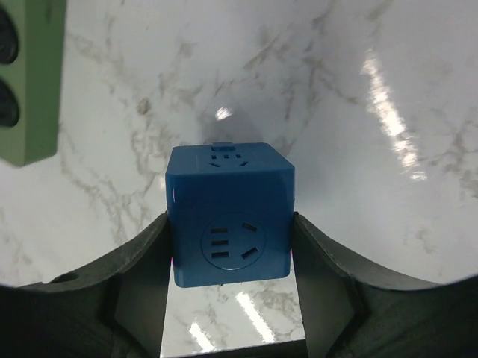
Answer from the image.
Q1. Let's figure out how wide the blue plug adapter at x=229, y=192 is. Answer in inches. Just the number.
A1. 2.2

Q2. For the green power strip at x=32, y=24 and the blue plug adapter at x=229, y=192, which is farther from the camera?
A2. green power strip

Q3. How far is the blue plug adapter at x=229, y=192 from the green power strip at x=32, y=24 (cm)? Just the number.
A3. 15.9

